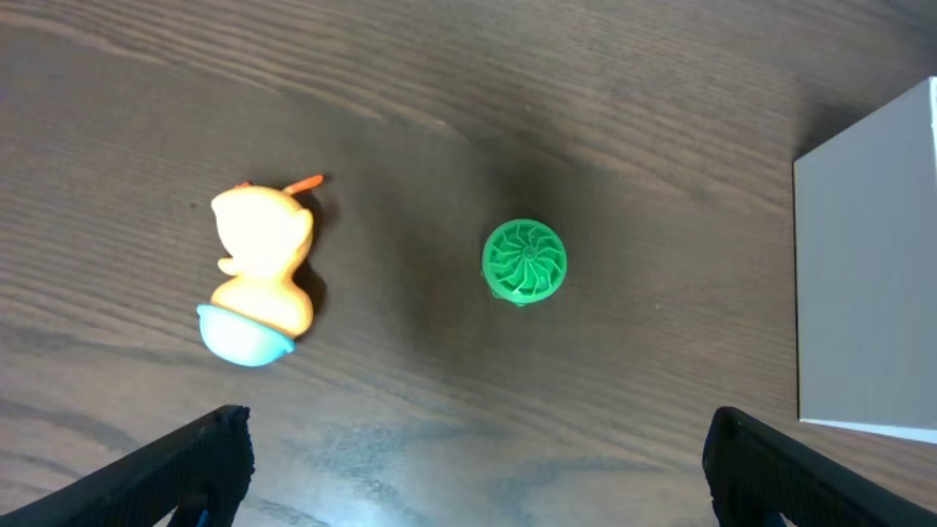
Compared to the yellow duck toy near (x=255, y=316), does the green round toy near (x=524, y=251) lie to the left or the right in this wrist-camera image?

right

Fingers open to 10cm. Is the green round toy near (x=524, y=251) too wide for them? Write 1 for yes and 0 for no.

0

